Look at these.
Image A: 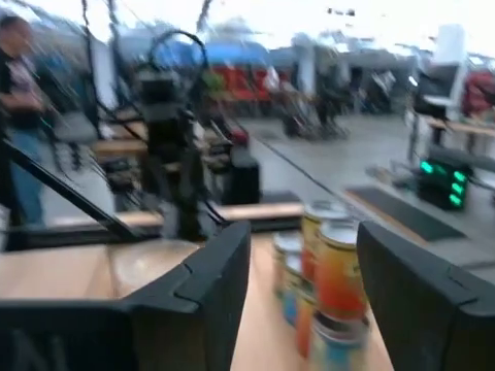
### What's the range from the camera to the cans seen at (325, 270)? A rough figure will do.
36 cm

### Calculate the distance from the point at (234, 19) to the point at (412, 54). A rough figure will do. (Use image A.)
293 cm

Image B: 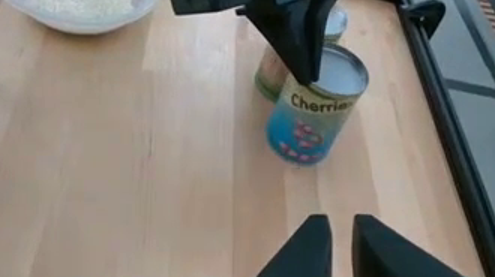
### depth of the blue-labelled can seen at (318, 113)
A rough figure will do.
43 cm

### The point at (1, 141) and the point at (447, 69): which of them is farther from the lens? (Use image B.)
The point at (447, 69)

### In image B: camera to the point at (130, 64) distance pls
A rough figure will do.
50 cm

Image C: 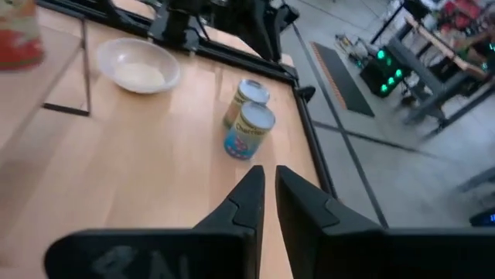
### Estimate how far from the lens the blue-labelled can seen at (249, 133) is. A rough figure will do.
45 cm

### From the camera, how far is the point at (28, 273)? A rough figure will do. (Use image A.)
40 cm

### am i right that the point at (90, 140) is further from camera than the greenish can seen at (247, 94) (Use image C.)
No

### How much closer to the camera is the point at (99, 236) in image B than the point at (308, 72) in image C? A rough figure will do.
270 cm

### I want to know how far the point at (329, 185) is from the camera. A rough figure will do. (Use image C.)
53 cm

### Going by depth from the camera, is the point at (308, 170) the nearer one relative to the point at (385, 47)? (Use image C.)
Yes

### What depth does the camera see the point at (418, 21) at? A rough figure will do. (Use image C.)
352 cm

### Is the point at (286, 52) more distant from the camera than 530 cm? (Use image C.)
No

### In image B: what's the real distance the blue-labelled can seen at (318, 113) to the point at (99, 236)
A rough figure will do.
20 cm

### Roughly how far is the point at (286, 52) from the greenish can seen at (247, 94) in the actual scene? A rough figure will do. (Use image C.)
297 cm

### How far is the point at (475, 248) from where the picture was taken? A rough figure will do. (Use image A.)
261 cm

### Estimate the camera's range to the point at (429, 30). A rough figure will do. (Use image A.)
484 cm

